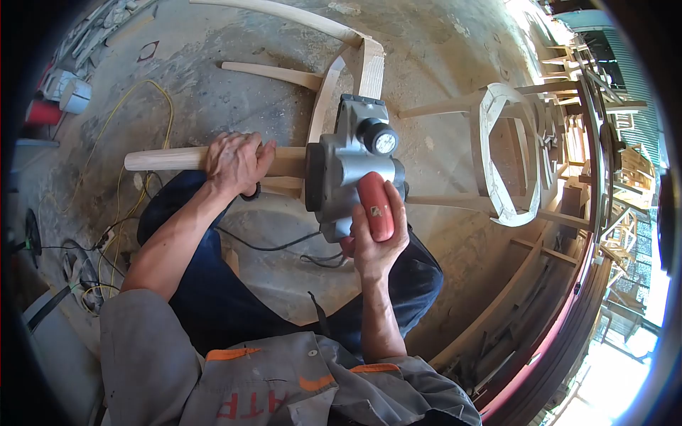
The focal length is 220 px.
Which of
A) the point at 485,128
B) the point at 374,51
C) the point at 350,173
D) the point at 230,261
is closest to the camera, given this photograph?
the point at 350,173

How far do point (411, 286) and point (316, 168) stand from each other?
0.371 meters

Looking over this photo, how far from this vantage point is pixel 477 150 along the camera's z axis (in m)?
0.494

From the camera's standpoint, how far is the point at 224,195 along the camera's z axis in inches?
11.67

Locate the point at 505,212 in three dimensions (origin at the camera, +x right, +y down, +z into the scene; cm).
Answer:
(54.9, -3.6, 57.5)

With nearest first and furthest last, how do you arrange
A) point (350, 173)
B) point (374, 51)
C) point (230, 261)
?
point (350, 173) → point (374, 51) → point (230, 261)

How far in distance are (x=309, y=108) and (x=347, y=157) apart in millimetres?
594

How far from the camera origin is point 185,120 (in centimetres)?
61.8

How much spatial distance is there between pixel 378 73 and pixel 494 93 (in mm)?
463

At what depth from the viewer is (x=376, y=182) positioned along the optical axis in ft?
0.978

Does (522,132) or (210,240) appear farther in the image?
(522,132)

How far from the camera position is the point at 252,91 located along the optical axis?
2.227ft

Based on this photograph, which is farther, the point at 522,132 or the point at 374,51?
the point at 522,132

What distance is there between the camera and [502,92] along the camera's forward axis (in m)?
0.481

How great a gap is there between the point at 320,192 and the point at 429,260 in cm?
38.0

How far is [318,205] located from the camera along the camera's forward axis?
1.183 feet

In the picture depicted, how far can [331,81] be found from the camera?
0.640 meters

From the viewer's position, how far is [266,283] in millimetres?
848

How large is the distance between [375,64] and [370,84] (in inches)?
2.09

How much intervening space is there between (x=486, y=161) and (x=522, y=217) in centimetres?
34.5

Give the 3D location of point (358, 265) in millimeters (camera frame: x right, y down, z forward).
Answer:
(25, 59, 306)

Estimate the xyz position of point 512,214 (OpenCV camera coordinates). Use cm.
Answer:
(60.3, -3.2, 59.1)

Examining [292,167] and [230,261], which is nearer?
[292,167]
